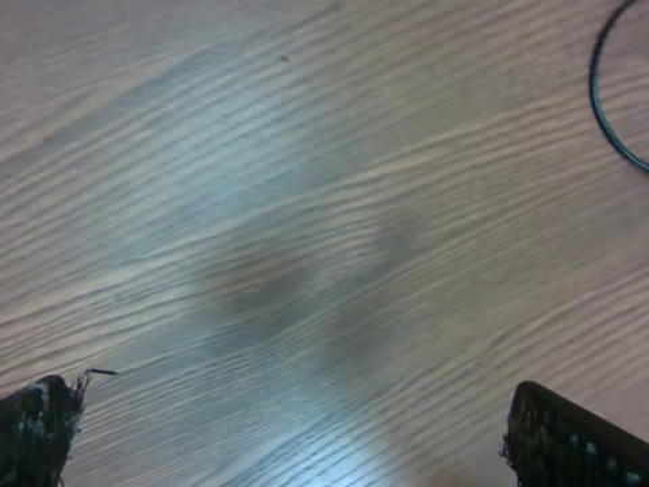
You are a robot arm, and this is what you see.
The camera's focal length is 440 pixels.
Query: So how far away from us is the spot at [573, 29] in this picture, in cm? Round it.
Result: 36 centimetres
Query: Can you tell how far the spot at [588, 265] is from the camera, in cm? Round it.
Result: 37 centimetres
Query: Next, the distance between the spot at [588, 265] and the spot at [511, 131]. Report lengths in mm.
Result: 128 millimetres
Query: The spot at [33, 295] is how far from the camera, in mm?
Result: 290 millimetres
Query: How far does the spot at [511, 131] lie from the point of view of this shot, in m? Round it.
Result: 0.36 metres
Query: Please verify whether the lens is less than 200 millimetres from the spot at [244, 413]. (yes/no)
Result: no
